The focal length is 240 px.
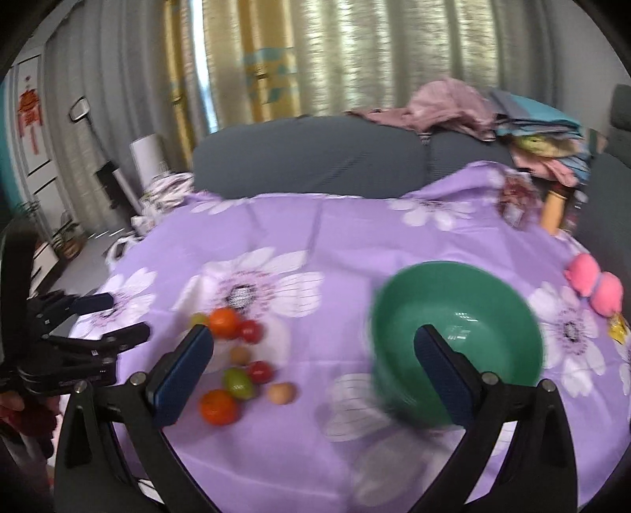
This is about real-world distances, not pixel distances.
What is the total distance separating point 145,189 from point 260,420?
1325 mm

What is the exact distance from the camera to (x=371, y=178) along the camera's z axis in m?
0.621

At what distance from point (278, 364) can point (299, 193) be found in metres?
0.515

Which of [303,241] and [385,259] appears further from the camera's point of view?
[303,241]

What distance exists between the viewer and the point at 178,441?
0.540ft

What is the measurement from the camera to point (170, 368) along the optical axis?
0.228 ft

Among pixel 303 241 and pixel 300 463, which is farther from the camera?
pixel 303 241

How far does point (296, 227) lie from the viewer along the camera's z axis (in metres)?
0.505

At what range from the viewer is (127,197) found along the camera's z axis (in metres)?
1.106

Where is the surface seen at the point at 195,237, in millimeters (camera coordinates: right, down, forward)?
(-287, -48, 517)

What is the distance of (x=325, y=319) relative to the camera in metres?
0.302

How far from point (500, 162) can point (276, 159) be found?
64.6cm

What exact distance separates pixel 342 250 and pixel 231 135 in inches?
22.85

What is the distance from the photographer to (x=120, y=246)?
2.132 feet

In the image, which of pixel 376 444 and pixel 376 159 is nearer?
pixel 376 444

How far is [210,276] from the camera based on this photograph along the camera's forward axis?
0.375 metres

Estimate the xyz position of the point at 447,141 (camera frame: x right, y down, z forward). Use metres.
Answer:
(0.355, -0.318, 0.533)

